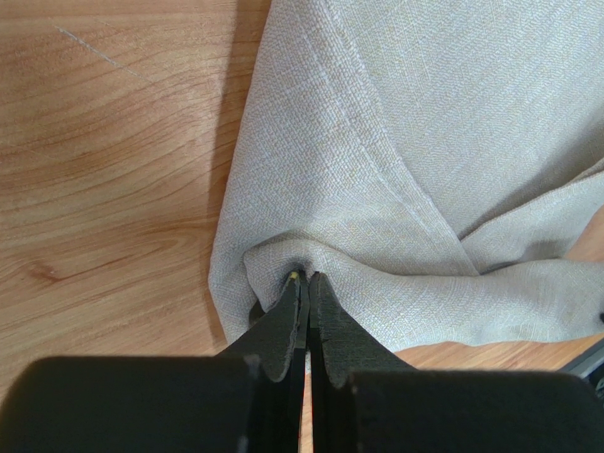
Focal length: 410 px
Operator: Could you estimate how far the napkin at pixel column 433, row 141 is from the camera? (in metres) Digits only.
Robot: 0.171
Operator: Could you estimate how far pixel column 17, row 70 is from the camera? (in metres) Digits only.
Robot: 0.096
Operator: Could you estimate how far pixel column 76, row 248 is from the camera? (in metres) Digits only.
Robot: 0.119
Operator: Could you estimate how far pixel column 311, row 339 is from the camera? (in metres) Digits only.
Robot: 0.088
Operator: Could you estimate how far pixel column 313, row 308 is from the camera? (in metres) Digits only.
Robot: 0.105
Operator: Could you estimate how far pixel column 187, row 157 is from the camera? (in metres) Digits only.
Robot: 0.124
